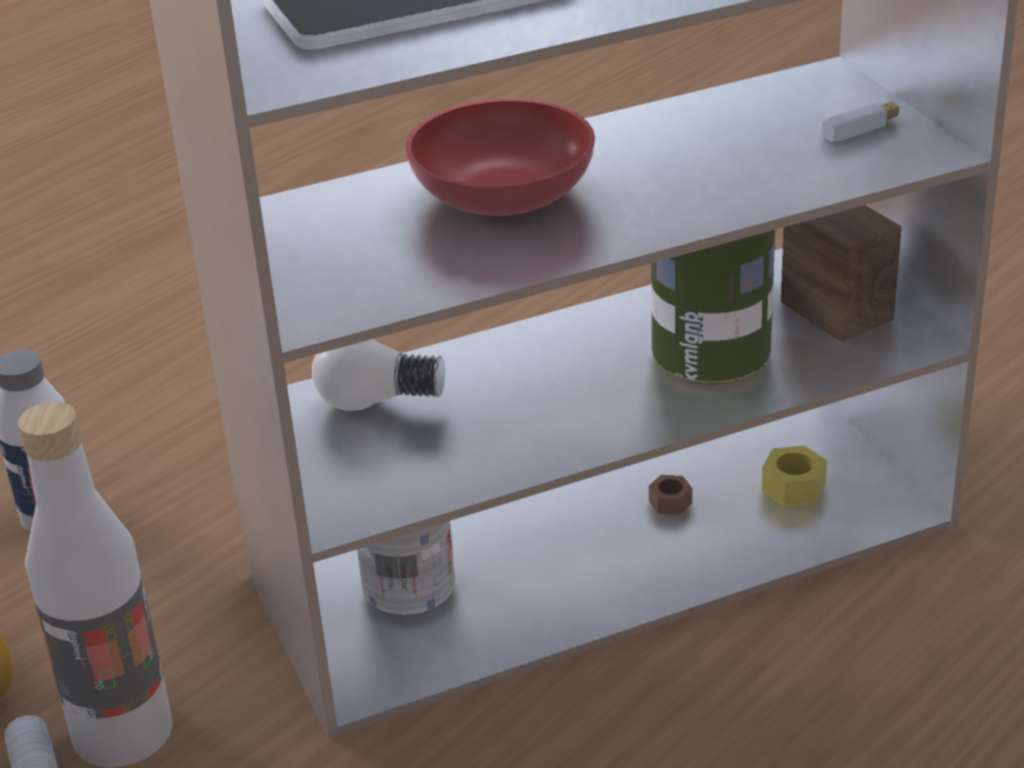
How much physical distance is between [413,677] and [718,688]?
0.605 feet

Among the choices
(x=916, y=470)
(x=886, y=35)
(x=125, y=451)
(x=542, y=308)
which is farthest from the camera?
(x=542, y=308)

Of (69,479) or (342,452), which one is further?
(342,452)

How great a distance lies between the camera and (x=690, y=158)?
1.08 meters

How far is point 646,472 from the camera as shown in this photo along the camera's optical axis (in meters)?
1.27

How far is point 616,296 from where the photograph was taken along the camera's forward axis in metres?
1.21

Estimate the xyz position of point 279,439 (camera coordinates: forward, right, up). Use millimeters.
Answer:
(966, -123, -29)

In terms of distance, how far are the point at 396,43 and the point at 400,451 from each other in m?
0.27

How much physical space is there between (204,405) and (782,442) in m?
0.43

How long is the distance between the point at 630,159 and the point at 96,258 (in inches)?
25.22

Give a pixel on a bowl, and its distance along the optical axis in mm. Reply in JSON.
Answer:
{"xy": [501, 155], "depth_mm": 1077}

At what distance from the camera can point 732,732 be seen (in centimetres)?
107.0

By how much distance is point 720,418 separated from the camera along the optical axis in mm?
1089

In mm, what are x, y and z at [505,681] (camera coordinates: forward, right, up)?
(1114, -4, -181)

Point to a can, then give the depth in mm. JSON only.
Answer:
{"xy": [714, 310], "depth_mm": 1083}

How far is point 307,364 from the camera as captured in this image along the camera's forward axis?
141.0 centimetres

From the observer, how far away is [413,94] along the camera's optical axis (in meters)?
1.79

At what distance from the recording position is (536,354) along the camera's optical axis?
1155 millimetres

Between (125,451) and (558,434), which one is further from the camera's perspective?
(125,451)
